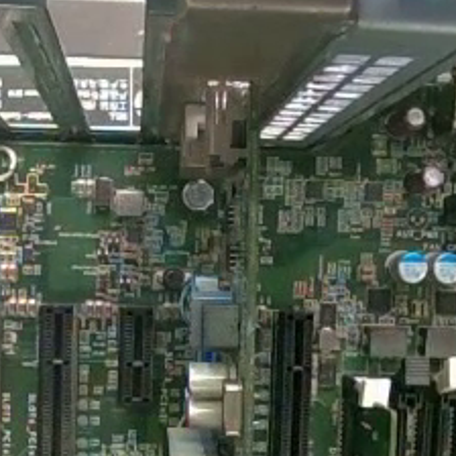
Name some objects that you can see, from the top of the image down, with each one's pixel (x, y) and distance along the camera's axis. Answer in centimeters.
1. blue and silver capacitor: [408, 267], 21.3 cm
2. black RAM slot: [135, 322], 21.1 cm

